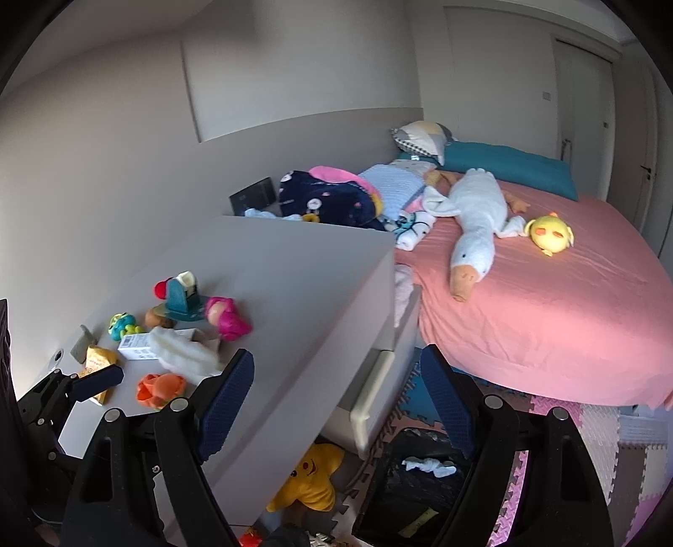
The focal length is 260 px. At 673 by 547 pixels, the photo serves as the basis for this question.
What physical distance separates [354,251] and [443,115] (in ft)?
8.792

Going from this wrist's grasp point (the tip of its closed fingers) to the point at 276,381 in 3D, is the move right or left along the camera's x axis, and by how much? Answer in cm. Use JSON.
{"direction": "left", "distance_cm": 6.0}

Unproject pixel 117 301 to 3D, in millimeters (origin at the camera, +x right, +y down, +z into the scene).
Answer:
(-453, 37, 388)

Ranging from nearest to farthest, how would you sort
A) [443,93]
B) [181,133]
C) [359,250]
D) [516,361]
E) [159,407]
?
[159,407] < [359,250] < [181,133] < [516,361] < [443,93]

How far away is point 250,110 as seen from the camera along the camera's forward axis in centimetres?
61.6

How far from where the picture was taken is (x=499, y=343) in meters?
0.721

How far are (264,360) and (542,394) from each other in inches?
41.91

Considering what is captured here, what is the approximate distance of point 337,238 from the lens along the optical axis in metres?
0.437

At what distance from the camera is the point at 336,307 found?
30.7cm

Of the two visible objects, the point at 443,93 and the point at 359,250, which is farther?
the point at 443,93

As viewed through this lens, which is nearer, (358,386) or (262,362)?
(262,362)

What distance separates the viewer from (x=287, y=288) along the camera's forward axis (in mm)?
347

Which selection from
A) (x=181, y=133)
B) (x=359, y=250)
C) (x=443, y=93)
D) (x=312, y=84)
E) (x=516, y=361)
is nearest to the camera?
(x=359, y=250)

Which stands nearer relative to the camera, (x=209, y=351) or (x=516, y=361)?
(x=209, y=351)

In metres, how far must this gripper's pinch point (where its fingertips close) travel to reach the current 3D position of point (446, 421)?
0.065

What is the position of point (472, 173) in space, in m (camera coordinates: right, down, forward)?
(0.635, -0.517, 1.015)

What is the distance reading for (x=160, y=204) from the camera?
48.5 centimetres

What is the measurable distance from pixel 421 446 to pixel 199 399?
778mm

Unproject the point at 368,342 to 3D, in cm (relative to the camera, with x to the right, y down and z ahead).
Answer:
(5.5, 10.1, 43.6)

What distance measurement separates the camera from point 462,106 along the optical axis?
1.968m

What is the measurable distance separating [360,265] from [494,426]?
1.040 ft

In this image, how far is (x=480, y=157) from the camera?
141.7 cm

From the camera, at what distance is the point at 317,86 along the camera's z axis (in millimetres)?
828

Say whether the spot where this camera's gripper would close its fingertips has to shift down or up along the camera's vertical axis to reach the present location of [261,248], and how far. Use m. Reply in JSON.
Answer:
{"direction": "up", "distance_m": 0.101}

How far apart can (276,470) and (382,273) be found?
322 millimetres

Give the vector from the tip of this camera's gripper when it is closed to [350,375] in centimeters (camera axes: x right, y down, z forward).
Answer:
(2.1, 10.9, 26.7)

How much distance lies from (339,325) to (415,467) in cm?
68.4
